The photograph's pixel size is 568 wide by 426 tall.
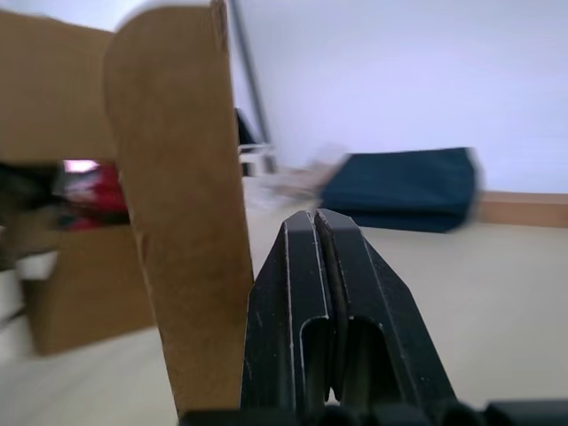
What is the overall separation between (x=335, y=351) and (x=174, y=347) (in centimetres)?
4.7

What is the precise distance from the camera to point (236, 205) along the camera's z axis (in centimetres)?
8.1

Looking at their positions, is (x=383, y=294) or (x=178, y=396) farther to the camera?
(x=178, y=396)

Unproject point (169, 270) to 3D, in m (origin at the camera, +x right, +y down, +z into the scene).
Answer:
(-0.027, 0.014, 0.082)

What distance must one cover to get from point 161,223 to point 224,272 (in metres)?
0.019

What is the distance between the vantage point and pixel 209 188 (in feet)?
0.258

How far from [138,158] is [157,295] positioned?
3.3 cm

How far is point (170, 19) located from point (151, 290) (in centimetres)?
6.2

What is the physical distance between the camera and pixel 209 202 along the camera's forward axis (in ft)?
0.260

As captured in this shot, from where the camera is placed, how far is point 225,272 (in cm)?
8.3

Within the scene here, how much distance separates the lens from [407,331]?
0.193 ft

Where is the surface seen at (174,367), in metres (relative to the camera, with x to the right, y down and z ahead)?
(-0.029, 0.041, 0.091)

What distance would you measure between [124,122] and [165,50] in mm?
18

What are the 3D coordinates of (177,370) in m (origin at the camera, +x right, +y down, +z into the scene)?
(-0.029, 0.042, 0.092)

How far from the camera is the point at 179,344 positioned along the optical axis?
0.290 ft

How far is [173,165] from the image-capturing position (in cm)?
7.7

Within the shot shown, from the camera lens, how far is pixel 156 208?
78 mm

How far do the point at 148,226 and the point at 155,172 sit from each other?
1.3 centimetres

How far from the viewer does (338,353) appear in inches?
2.46
